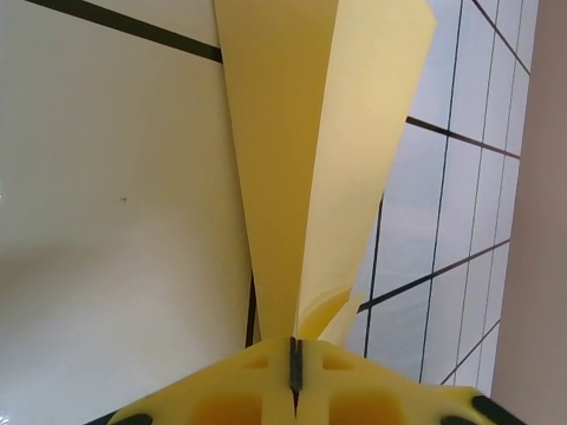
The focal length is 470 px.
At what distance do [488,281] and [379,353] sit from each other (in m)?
0.27

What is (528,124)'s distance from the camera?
608 mm

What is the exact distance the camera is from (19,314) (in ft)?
0.33

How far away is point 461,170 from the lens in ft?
1.17

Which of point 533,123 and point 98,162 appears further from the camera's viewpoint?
point 533,123

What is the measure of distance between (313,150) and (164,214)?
0.201 ft

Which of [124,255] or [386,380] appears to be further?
[124,255]

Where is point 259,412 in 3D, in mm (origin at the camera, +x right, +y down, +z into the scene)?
(-3, 29, 68)

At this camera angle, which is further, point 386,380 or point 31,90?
point 31,90

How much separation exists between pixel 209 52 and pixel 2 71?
0.06m

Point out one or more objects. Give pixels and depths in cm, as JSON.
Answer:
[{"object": "folded yellow sheet", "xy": [315, 119], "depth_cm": 16.3}]

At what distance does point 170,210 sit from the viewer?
13.0cm

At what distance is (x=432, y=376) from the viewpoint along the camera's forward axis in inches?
14.37

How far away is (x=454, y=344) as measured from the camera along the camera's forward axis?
1.325 feet

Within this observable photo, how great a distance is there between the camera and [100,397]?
0.12m

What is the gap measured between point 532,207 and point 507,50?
0.837 ft

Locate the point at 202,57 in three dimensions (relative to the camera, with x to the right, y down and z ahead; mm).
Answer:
(-23, -44, 131)

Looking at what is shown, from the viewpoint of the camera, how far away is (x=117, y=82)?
0.11m
